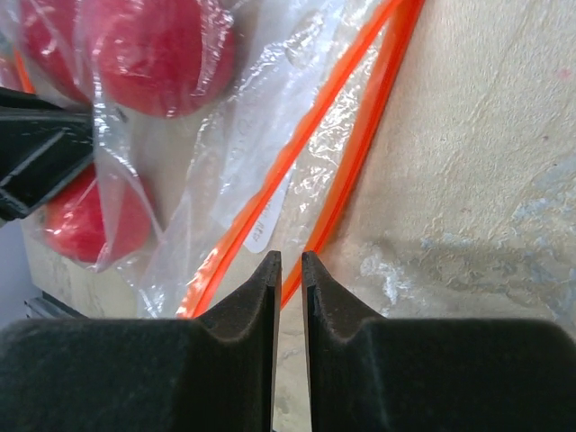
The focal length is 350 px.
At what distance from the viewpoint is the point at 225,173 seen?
0.22m

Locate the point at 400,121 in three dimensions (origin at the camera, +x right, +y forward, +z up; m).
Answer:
(0.042, 0.140, 0.039)

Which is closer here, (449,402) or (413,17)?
(449,402)

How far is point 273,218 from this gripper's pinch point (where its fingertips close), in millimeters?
51

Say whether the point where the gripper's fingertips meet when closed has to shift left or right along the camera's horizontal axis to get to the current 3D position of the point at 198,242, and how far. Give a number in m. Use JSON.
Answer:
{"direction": "left", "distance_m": 0.066}

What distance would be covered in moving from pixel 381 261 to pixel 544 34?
0.10 m

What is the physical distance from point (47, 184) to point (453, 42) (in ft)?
0.80

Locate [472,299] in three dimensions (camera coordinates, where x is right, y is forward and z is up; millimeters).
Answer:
(67, 133, -30)

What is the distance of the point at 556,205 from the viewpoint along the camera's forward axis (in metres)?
0.11

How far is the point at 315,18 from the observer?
15.6 centimetres

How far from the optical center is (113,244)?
0.25 metres

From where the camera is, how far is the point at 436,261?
0.457 ft

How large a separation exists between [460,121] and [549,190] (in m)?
0.04

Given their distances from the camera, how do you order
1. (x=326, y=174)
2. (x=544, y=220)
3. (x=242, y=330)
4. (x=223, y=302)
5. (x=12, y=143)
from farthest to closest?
1. (x=12, y=143)
2. (x=326, y=174)
3. (x=544, y=220)
4. (x=223, y=302)
5. (x=242, y=330)

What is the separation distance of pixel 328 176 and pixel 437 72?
0.06m

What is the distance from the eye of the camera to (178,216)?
0.26m

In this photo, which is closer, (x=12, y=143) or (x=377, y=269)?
(x=377, y=269)

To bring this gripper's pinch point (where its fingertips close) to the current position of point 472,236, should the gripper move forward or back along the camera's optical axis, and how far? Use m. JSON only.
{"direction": "back", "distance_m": 0.021}

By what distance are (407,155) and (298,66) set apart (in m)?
0.07

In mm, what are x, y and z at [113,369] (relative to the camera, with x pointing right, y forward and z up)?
(-16, 31, -13)

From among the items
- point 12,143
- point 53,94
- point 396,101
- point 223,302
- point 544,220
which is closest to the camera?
point 223,302

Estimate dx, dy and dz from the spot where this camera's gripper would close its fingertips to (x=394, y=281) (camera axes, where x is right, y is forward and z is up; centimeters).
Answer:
(4.5, 0.4, -1.0)

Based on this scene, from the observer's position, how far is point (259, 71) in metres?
0.18

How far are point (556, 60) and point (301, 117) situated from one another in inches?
3.92

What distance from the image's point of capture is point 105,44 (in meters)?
0.16

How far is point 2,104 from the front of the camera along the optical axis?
0.22 meters
